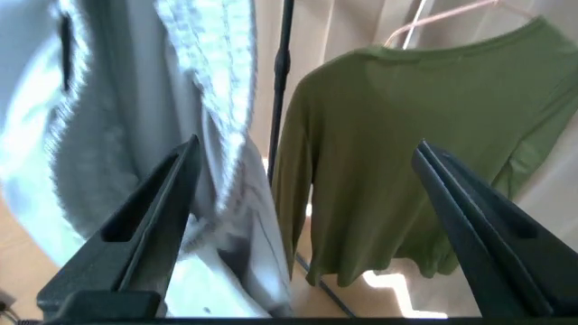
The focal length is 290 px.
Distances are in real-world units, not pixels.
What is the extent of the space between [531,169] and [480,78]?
181 mm

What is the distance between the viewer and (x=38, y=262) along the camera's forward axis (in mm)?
1081

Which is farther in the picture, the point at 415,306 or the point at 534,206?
the point at 415,306

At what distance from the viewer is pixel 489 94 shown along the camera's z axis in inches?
15.75

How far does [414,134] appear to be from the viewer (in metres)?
0.430

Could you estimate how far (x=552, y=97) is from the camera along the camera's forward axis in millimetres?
403

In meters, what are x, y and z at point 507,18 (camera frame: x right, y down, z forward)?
(0.342, -0.225, 0.452)

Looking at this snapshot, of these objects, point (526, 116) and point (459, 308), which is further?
point (459, 308)

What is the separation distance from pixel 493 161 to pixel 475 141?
2.17 inches

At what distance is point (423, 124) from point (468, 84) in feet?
0.247

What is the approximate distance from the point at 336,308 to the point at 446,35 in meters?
0.865

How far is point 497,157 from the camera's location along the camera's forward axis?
455mm

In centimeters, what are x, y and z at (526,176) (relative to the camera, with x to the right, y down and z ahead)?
(37.8, 2.2, 46.0)

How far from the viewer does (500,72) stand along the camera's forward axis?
1.268 ft

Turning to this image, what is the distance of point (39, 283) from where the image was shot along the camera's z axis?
1030 millimetres

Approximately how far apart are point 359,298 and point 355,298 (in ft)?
0.052

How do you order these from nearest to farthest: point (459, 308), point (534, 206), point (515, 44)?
point (515, 44)
point (534, 206)
point (459, 308)

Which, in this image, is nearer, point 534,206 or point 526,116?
point 526,116

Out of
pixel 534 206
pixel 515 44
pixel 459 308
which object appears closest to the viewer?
pixel 515 44

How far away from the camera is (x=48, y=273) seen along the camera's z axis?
3.464ft

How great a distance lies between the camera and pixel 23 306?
980mm

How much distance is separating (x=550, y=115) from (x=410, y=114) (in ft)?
0.664

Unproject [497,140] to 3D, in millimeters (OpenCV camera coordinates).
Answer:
(316, -34, 438)
